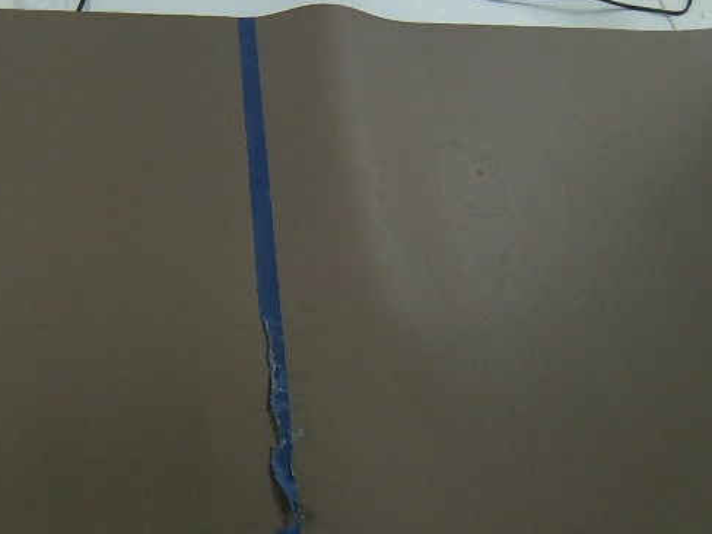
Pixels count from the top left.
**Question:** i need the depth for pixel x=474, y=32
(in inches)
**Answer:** Roughly 16.9in

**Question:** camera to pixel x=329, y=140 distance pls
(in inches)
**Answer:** Roughly 14.4in

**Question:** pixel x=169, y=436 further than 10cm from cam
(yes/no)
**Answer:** Yes

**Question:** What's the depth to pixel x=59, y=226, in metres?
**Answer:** Roughly 0.314m

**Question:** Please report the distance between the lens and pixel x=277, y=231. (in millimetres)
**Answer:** Roughly 333mm

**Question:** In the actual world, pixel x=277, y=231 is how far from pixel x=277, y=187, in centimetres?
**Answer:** Roughly 2.7cm

